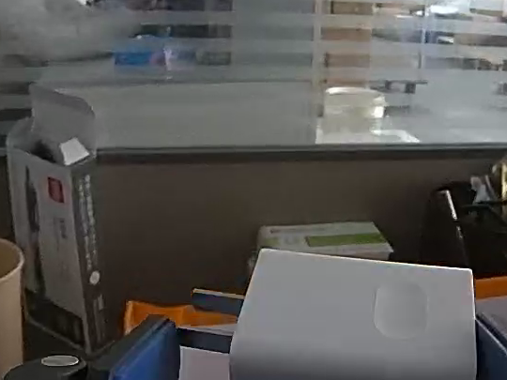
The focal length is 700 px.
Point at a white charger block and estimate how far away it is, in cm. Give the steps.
Location: (349, 341)
Opposite edges: (235, 329), (475, 353)
Apparent span = sqrt((475 - 235)**2 + (353 - 329)**2) = 241 px
Actual span ~ 4.8 cm
Distance from the camera = focal length * actual span / apparent span = 700 * 4.8 / 241 = 13.9 cm
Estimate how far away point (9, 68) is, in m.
0.467
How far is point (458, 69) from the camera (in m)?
0.555
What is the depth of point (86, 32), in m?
0.475
